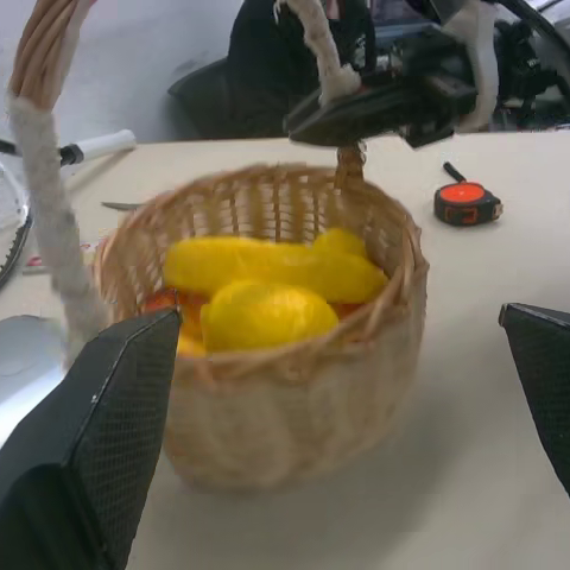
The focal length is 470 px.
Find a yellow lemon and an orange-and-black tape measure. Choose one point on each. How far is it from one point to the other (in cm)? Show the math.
Yellow lemon: pixel (249, 315), depth ≈ 26.0 cm
Orange-and-black tape measure: pixel (463, 202), depth ≈ 47.9 cm
Difference in the image plane ≈ 22.6 cm
Depth difference = 47.9 − 26.0 = 21.9 cm
Straight-line distance = √(difference in the image plane² + depth difference²) = √(22.6² + 21.9²) = 31.5 cm
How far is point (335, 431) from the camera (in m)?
0.229
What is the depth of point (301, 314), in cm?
25.7
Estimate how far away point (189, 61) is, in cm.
95.2
